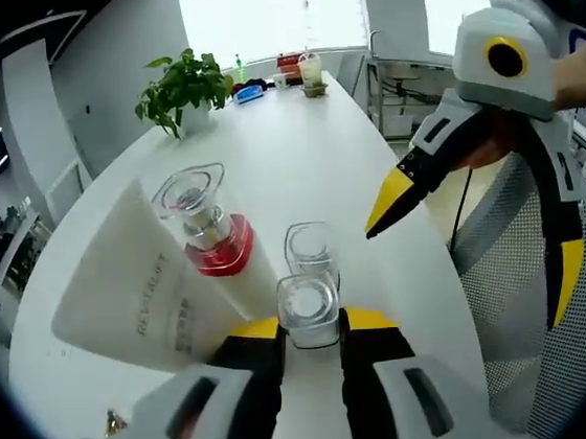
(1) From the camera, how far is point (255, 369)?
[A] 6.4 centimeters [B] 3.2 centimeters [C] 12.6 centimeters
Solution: A
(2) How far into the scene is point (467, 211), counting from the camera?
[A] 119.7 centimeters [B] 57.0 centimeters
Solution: A
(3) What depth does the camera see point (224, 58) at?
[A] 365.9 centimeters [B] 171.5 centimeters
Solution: B
